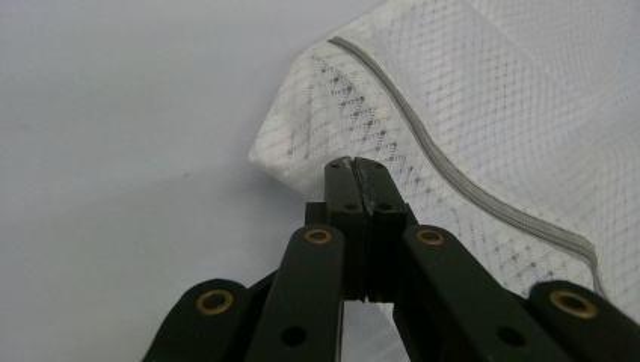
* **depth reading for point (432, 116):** 17 cm.
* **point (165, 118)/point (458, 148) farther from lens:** Point (458, 148).
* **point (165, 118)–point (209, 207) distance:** 4 cm.
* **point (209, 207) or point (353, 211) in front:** Point (353, 211).
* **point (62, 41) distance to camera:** 13 cm.
